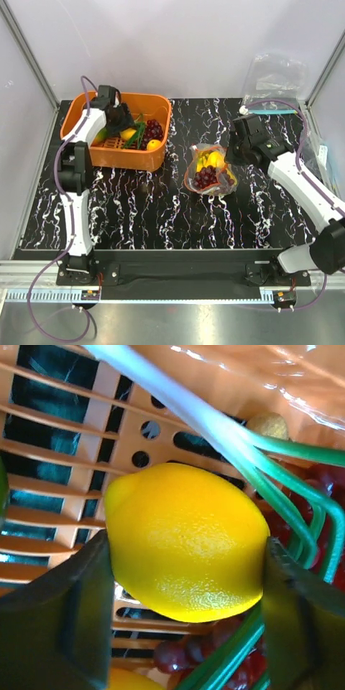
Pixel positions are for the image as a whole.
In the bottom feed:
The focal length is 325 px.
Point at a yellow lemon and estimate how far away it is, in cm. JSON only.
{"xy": [187, 541], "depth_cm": 11.9}
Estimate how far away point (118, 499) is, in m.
0.131
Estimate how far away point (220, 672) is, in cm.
14.1
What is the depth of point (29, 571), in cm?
16.9
